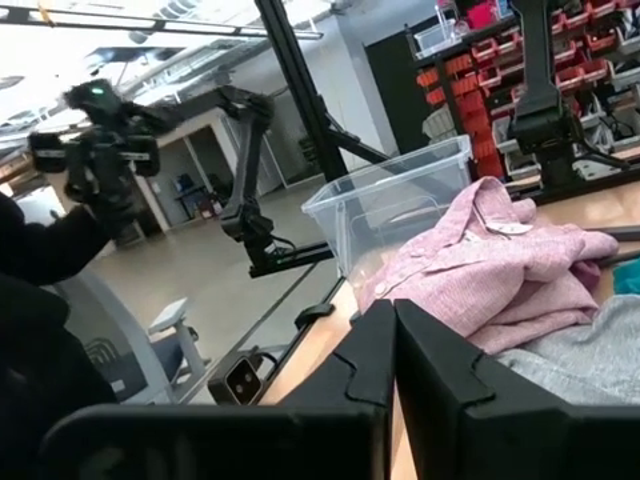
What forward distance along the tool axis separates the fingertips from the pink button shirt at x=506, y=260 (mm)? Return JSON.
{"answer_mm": 236}
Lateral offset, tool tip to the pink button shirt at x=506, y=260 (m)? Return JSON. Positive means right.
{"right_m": 0.122}
